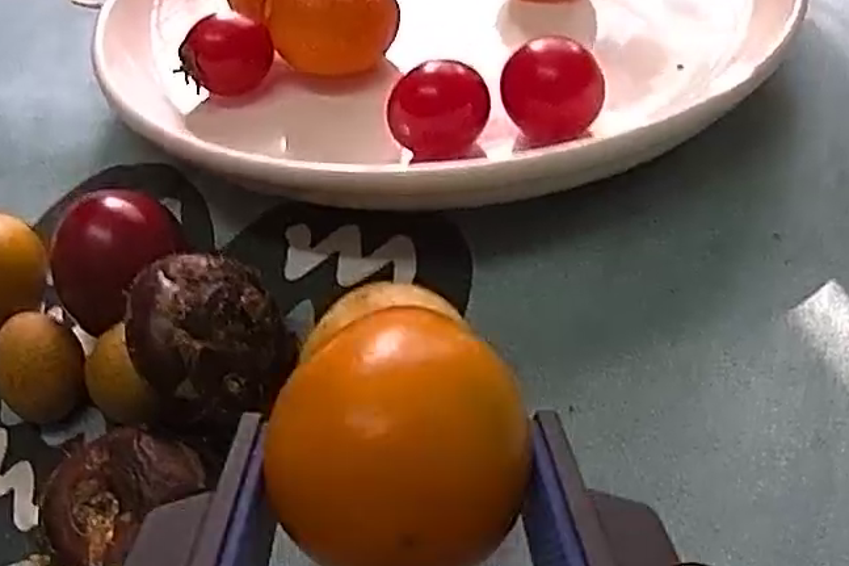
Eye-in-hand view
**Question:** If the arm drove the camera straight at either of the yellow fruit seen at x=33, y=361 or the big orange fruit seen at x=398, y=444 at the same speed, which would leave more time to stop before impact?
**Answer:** the yellow fruit

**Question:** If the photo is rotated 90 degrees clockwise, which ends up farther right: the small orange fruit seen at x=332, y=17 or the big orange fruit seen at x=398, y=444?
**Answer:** the small orange fruit

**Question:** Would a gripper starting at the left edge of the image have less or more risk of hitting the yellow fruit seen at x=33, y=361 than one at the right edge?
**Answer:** more

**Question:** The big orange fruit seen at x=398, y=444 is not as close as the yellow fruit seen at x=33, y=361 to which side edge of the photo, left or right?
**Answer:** left

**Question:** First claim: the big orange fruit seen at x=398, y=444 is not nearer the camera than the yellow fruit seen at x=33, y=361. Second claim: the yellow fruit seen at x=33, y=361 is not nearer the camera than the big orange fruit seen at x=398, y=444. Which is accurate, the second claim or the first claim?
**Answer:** the second claim

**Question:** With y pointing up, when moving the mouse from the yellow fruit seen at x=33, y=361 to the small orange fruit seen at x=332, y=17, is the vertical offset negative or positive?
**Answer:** positive

